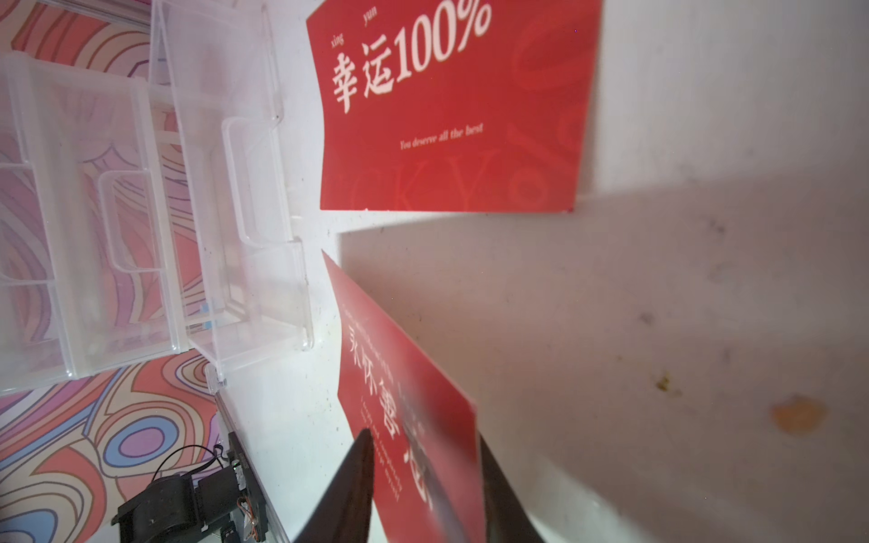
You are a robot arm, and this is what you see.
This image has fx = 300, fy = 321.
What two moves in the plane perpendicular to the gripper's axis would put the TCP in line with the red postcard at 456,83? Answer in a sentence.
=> The gripper should go 1.1 centimetres to the right and 9.4 centimetres up.
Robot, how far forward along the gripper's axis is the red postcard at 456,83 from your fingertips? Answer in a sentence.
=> The forward offset of the red postcard at 456,83 from the gripper's fingertips along the tool axis is 5.3 centimetres.
